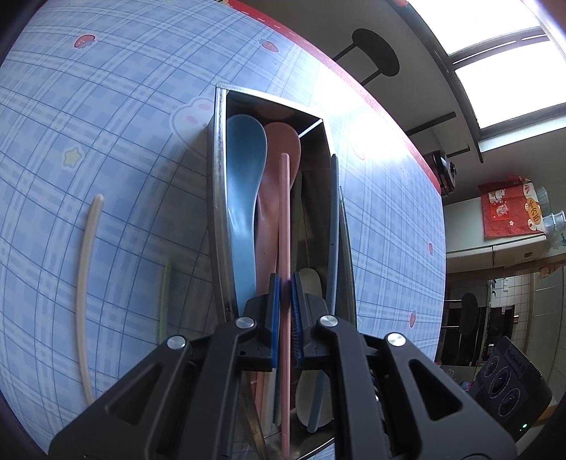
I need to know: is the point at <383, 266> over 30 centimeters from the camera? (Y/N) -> N.
